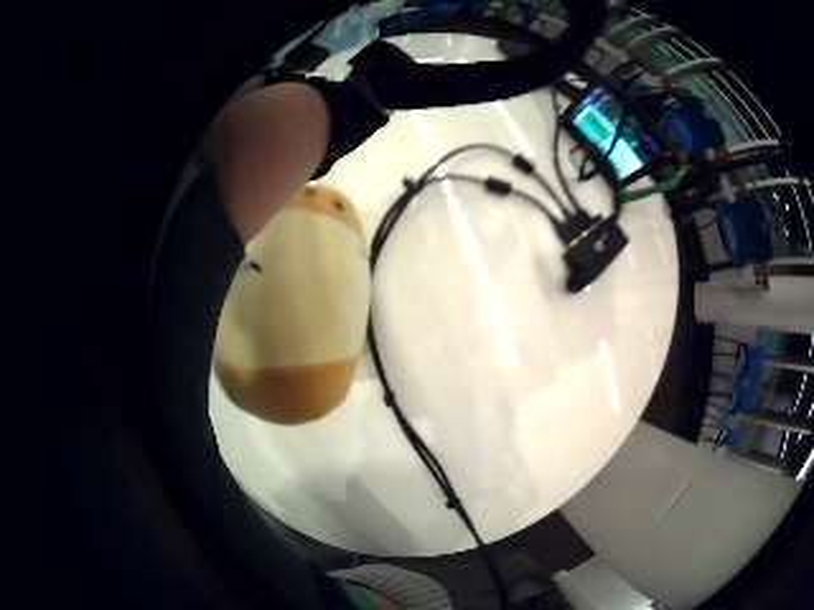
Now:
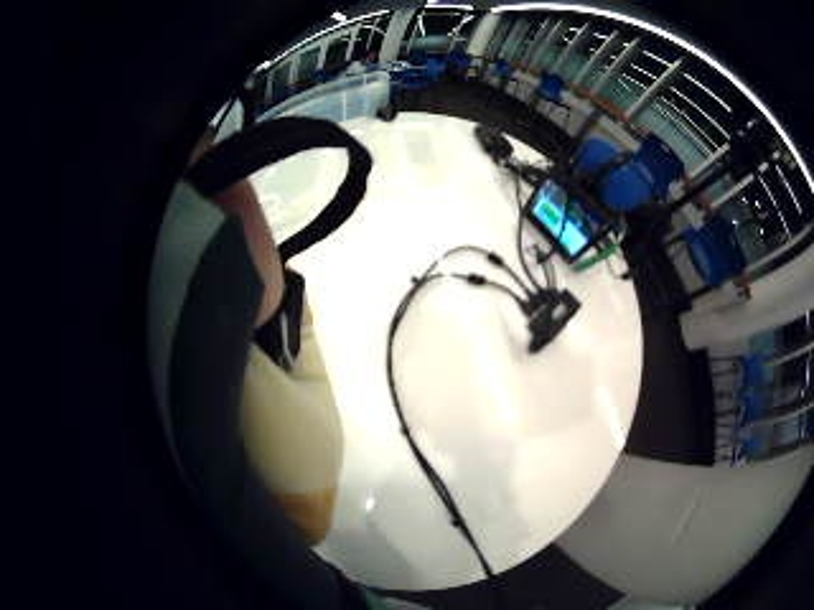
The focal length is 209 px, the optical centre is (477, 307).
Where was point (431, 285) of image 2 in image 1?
[434, 189]
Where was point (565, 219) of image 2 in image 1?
[618, 136]
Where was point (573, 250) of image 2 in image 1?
[623, 174]
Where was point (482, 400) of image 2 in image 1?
[496, 348]
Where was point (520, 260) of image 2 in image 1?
[556, 173]
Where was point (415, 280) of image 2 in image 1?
[411, 183]
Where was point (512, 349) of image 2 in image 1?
[539, 280]
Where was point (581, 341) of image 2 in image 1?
[621, 284]
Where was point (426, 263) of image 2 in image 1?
[429, 161]
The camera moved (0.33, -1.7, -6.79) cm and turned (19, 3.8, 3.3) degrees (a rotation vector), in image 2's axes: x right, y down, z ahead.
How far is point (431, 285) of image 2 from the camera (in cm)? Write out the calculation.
Match in image 1: (434, 189)
Lens distortion: too large to triangulate
Depth ≈ 25.1 cm
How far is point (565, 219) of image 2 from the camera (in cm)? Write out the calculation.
Match in image 1: (618, 136)
Lens distortion: too large to triangulate
Depth ≈ 30.4 cm
